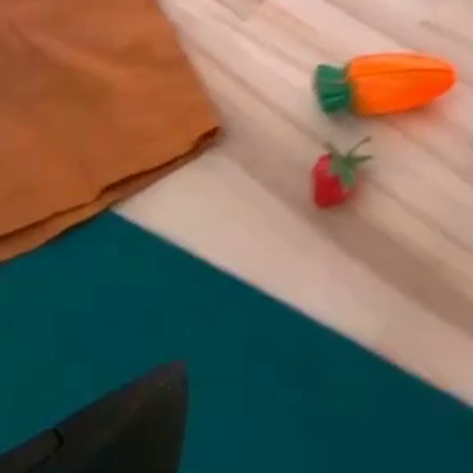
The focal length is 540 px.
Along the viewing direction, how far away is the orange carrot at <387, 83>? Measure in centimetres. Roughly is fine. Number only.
34
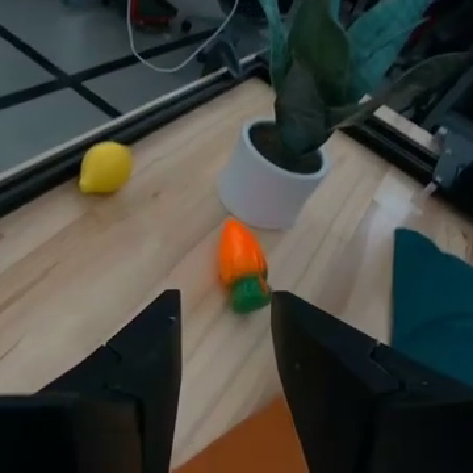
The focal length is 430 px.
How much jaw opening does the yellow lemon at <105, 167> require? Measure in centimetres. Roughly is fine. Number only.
4
